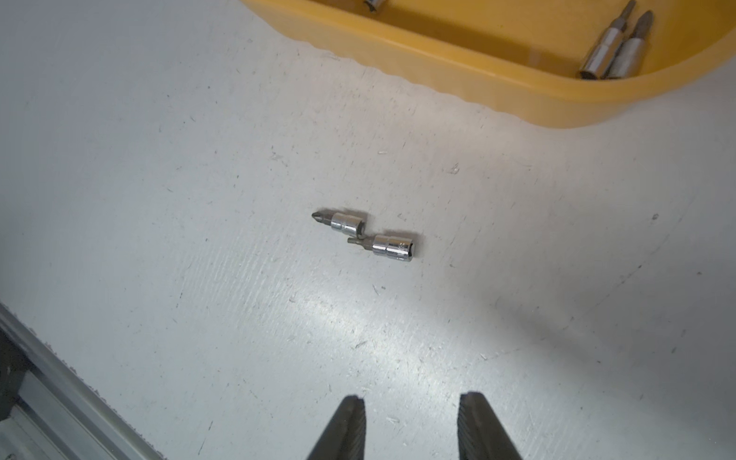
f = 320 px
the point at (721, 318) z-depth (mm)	131
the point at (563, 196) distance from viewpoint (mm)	149
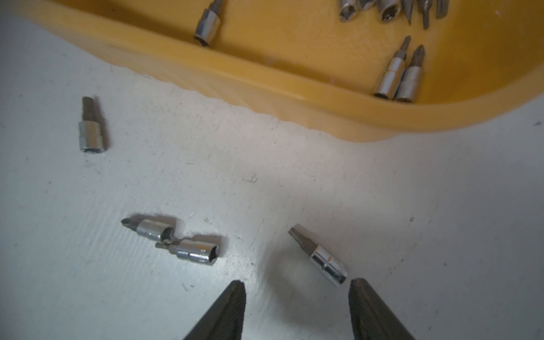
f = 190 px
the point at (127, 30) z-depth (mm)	74
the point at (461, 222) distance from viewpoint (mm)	109
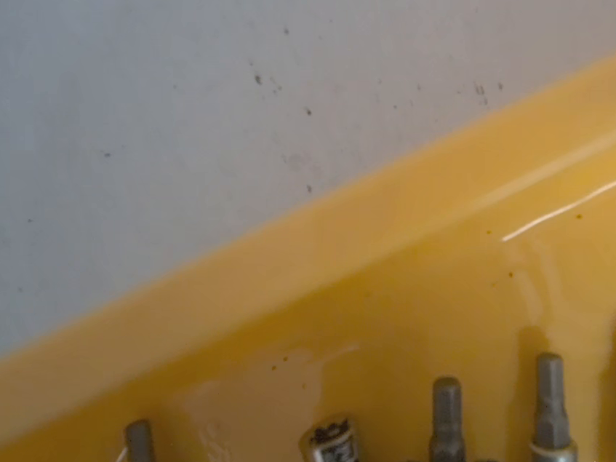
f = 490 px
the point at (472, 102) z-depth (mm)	97
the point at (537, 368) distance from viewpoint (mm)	97
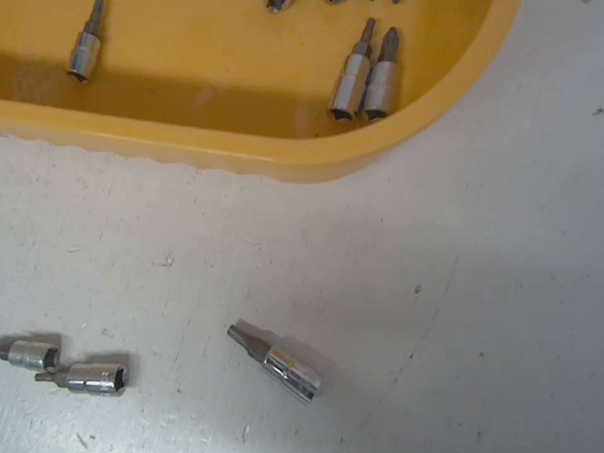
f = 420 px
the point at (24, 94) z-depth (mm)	163
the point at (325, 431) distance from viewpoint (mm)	157
